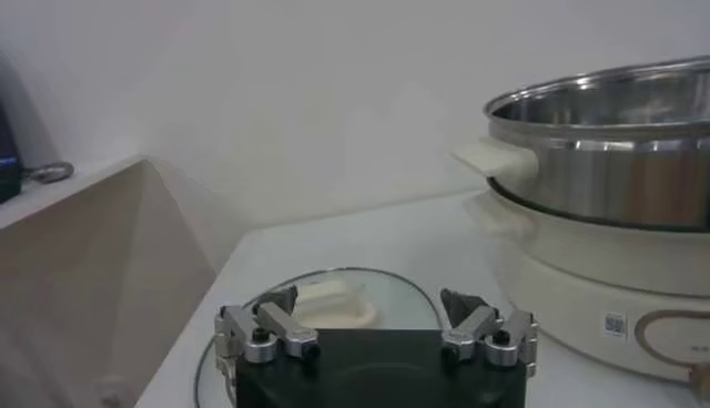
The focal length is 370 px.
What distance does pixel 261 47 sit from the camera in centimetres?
65.4

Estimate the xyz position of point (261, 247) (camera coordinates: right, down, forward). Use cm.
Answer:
(-17.7, 7.8, 67.5)

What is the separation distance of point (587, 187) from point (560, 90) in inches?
9.20

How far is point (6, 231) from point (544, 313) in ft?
3.40

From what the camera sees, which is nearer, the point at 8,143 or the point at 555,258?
the point at 555,258

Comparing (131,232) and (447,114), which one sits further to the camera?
(131,232)

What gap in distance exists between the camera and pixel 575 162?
0.862 feet

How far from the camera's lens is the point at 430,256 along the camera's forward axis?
0.55 meters

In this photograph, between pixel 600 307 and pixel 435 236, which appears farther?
pixel 435 236

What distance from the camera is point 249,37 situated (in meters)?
0.65

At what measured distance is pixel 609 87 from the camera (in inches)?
17.00

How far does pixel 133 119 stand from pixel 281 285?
45.4 centimetres

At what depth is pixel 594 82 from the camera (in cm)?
43.4

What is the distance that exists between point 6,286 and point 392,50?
39.45 inches

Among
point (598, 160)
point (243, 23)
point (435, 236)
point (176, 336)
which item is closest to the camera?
point (598, 160)

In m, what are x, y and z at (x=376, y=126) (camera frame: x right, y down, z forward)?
(0.038, -0.151, 0.701)

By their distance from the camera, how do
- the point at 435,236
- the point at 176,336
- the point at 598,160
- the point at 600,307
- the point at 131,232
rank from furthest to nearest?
the point at 176,336 > the point at 131,232 > the point at 435,236 > the point at 600,307 > the point at 598,160

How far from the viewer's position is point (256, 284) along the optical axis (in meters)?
0.56

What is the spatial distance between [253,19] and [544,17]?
0.51 metres

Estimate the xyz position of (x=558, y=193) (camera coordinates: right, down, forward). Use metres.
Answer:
(0.157, -0.010, 0.283)

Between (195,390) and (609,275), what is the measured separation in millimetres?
420

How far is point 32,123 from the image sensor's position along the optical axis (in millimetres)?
703

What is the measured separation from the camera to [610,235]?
0.27 meters
